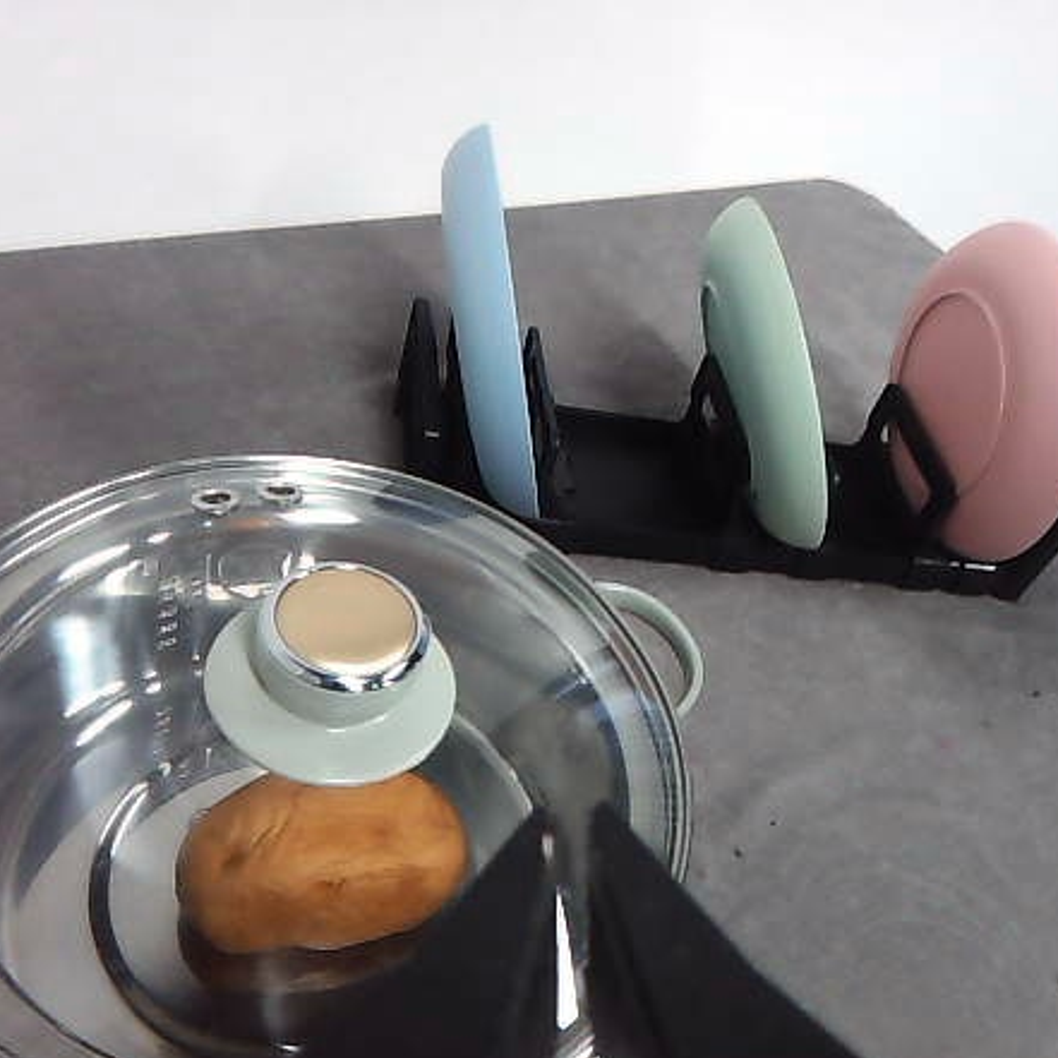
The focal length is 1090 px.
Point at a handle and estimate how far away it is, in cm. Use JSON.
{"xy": [622, 598], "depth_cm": 44.0}
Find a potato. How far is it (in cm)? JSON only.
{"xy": [286, 864], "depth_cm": 34.9}
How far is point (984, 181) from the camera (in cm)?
130.0
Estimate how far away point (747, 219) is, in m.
0.56
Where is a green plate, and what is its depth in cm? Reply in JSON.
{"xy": [752, 313], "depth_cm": 53.9}
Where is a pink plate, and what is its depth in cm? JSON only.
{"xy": [996, 365], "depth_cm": 60.1}
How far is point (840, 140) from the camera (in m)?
1.08
